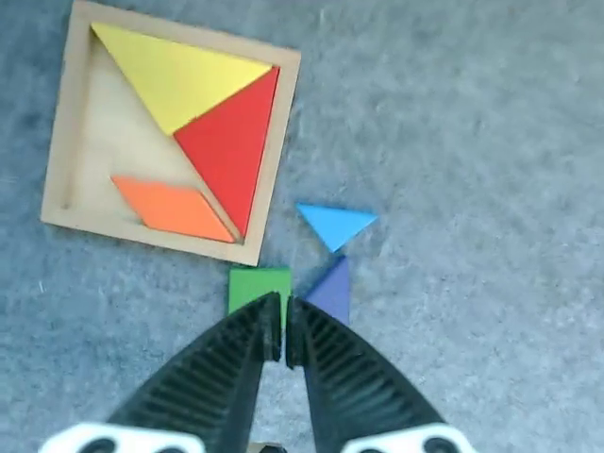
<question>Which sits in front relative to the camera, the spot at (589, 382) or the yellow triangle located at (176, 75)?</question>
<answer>yellow triangle located at (176, 75)</answer>
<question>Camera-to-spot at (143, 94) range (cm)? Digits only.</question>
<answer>22.6</answer>
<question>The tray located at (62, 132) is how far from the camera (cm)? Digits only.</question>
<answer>22.8</answer>
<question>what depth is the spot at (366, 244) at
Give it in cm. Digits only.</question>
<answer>25.3</answer>
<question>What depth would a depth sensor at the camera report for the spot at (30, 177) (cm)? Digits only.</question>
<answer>23.7</answer>
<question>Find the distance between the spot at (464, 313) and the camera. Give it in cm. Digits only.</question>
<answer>26.1</answer>
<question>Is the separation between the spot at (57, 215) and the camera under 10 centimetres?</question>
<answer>no</answer>
